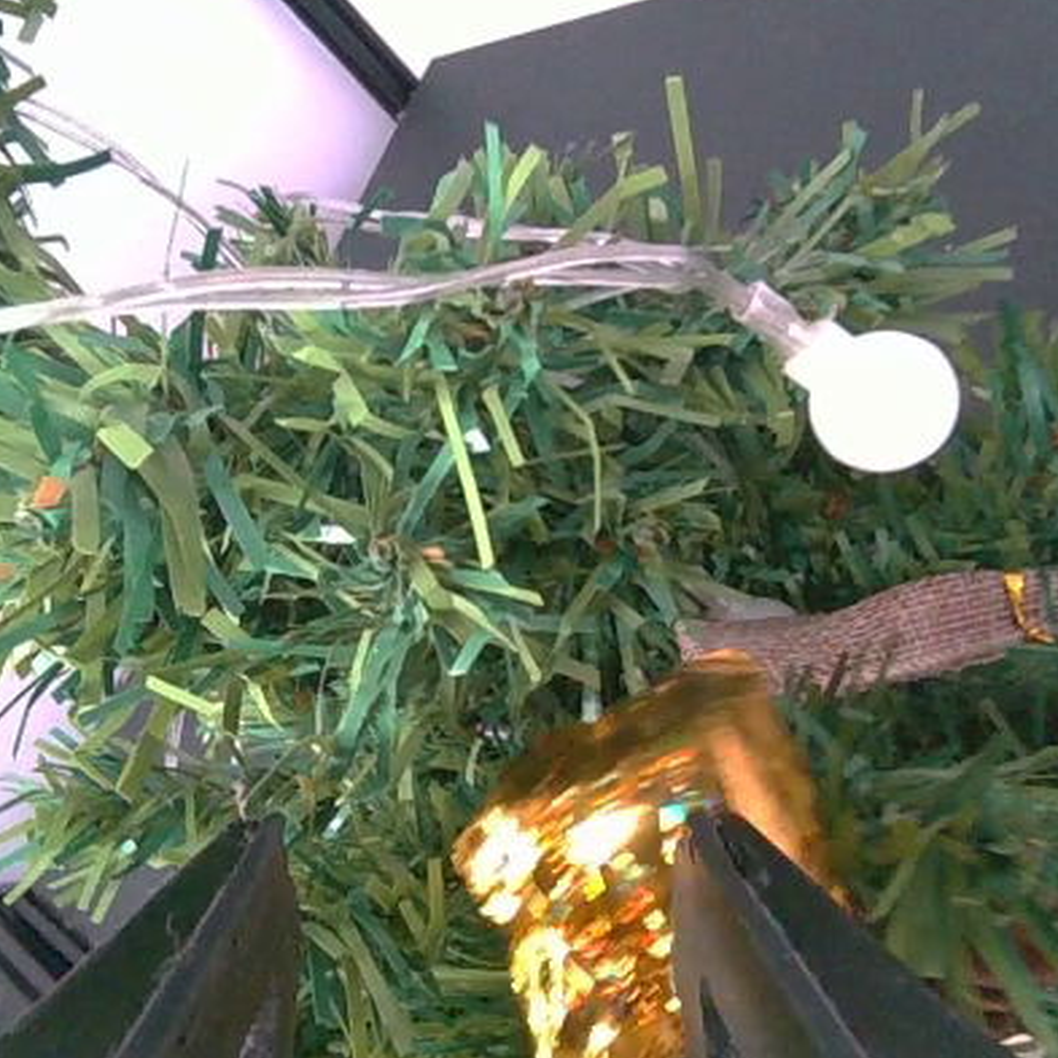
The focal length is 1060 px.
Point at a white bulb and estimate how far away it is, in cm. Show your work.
Position in the image: (881, 389)
Edges: (811, 393), (960, 410)
Apparent span = √((960 - 811)² + (410 - 393)²) = 150 px
Physical span ≈ 1.6 cm
Distance = focal length · physical span / apparent span = 1060 · 1.6 / 150 = 11.3 cm
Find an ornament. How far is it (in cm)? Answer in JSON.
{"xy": [563, 860], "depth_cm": 11.3}
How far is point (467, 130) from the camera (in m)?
0.806
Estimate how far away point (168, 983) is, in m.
0.063
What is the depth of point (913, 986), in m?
0.061
